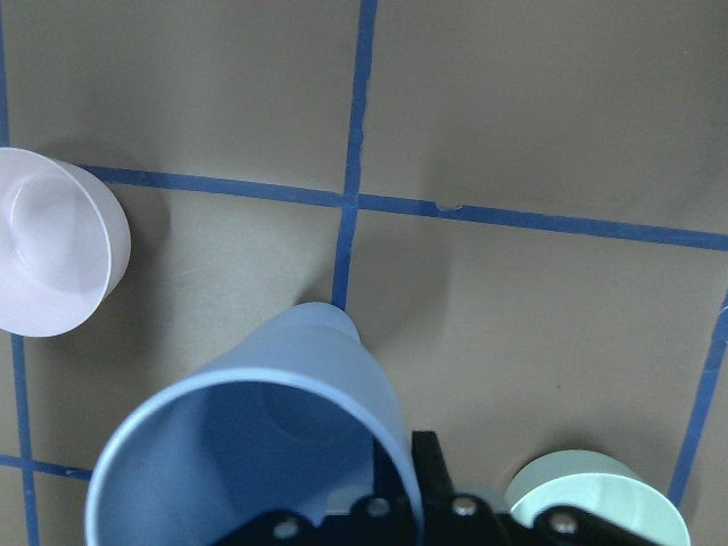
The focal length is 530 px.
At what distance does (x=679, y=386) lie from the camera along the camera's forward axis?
1.128 ft

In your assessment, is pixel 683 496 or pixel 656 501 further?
pixel 683 496

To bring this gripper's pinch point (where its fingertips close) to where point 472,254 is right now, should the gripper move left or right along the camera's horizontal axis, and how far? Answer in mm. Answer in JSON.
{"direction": "right", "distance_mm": 56}

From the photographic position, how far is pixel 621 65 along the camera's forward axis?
0.30 meters

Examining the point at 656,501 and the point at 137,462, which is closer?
the point at 137,462

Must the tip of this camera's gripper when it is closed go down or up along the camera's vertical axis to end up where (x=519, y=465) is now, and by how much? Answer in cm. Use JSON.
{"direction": "down", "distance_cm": 7.6}

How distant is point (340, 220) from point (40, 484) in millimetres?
325

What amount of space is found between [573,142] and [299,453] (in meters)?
0.24

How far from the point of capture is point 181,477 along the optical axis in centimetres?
16.2

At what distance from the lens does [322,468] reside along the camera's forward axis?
0.699 feet

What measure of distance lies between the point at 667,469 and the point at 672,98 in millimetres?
243

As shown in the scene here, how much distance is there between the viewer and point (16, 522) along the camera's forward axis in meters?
0.43

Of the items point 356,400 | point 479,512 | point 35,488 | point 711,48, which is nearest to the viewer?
point 479,512

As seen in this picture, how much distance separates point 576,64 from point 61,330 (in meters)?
0.35

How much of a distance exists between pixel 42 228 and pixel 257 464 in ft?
0.87

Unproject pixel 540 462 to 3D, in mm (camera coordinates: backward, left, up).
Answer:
(-355, -118, -126)

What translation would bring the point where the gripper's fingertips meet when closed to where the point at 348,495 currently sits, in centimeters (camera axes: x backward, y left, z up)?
(-1.8, 1.8, -1.7)

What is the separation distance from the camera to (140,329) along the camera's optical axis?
376 mm

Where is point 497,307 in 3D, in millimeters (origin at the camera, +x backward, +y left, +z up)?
(-345, -86, -21)

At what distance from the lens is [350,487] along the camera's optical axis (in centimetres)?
20.2

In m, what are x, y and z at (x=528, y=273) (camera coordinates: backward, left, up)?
(-0.337, -0.104, 0.001)

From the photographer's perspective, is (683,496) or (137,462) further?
(683,496)

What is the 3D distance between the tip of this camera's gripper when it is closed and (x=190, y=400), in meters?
0.07

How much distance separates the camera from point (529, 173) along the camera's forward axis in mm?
322

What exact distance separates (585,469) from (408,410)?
117 millimetres

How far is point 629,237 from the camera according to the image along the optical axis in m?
0.33

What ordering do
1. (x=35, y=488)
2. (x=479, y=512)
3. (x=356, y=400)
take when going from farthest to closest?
(x=35, y=488) → (x=356, y=400) → (x=479, y=512)
